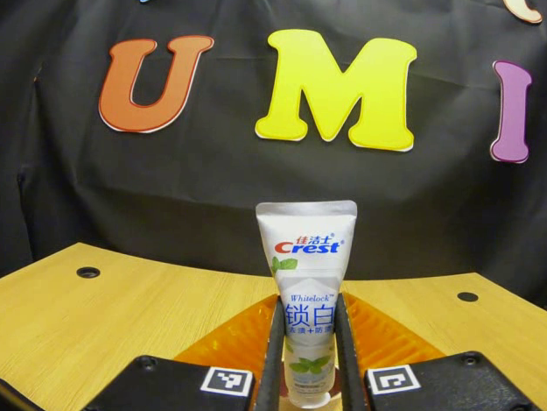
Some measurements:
### Estimate the camera's range to the spot at column 457, row 162. (in centimetres) Digits only.
50.7

### Quick check: how far is the spot at column 414, row 7 from the spot at column 457, row 162? (in centimetres) Digits only.
46.7

### Estimate how far from the lens the spot at column 98, row 315 is. (in centimetres) Digits only.
33.7

### what is distance of the spot at column 375, row 342 to the camera
(in centimetres) Digits only.
9.4

### If you measured straight from the spot at column 375, row 342 to the spot at column 98, row 315 with a ruler, what would you get? (in centimetres) Digits only.
41.6

